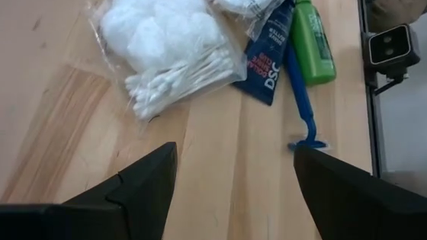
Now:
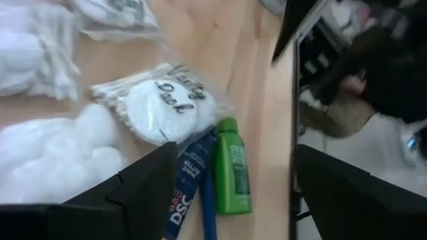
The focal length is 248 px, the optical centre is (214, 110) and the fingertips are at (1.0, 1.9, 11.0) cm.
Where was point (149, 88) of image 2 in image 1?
out of view
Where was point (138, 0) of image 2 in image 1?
out of view
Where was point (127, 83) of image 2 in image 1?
out of view
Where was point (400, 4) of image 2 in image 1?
out of view
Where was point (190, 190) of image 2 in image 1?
[278, 57]
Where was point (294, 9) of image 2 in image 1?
out of view
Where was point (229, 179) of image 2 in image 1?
[311, 46]
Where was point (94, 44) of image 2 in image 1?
out of view
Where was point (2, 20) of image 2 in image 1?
out of view
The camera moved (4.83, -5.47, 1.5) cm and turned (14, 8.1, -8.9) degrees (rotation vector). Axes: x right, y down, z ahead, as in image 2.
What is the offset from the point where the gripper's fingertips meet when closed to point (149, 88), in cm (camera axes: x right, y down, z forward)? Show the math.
Match in image 1: out of view, so can't triangulate
Depth ≈ 20.9 cm
Right of the camera = (x - centre x) * depth / focal length = (149 - 214) * 20.9 / 248 = -5.5 cm
Down from the camera = (y - centre y) * depth / focal length = (88 - 110) * 20.9 / 248 = -1.9 cm
From the fingertips = (right, down, depth) - fingertips = (-5.5, -1.9, 20.9) - (1.0, 1.9, 11.0) = (-6.5, -3.8, 9.9) cm
Between the fingers? no
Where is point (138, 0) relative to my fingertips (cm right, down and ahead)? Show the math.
Match in image 1: out of view, so can't triangulate
Depth ≈ 23.8 cm
Right of the camera = (x - centre x) * depth / focal length = (138 - 214) * 23.8 / 248 = -7.3 cm
Down from the camera = (y - centre y) * depth / focal length = (0 - 110) * 23.8 / 248 = -10.6 cm
From the fingertips = (right, down, depth) - fingertips = (-7.3, -10.6, 23.8) - (1.0, 1.9, 11.0) = (-8.3, -12.5, 12.8) cm
Between the fingers? no
